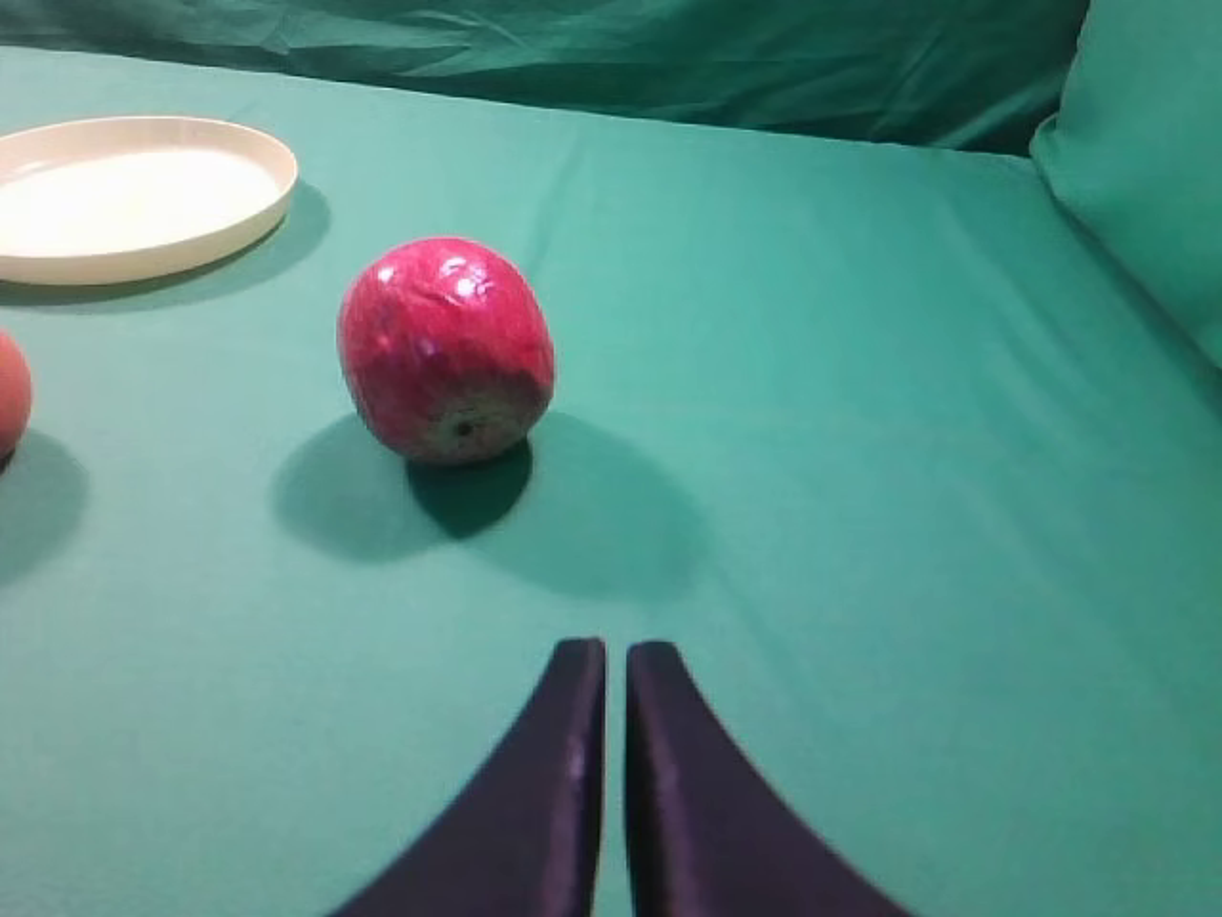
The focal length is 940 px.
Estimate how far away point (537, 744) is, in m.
0.090
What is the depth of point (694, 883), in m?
0.069
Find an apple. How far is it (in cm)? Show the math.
Pixel: (449, 348)
Edges: (409, 244), (481, 459)
Span in pixels = sqrt((481 - 409)^2 + (459 - 244)^2) = 227 px
Physical span ≈ 7.9 cm
Depth = focal length * physical span / span in pixels = 940 * 7.9 / 227 = 32.7 cm
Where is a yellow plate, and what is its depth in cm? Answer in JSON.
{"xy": [140, 191], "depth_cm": 53.7}
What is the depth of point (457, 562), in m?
0.322
